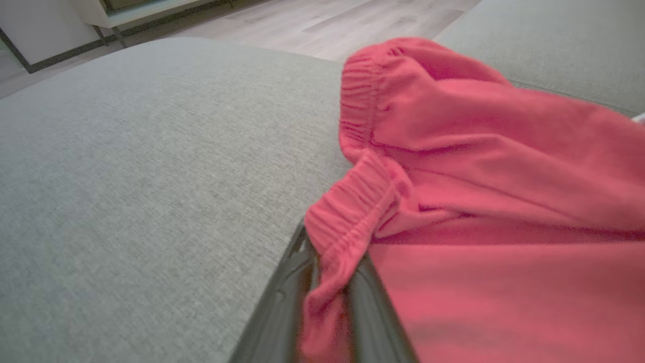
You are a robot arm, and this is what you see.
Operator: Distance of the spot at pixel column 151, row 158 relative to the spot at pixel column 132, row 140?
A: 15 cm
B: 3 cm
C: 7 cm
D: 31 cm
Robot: B
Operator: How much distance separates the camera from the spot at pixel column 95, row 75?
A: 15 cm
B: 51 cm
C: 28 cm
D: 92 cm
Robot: C
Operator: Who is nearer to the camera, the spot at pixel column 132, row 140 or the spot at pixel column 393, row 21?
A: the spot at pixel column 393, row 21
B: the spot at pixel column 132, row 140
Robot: B
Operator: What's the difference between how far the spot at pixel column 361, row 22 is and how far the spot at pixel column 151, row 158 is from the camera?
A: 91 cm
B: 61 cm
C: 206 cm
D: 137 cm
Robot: D
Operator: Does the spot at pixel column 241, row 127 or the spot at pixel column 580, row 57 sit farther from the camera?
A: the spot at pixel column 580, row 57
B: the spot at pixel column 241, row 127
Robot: A
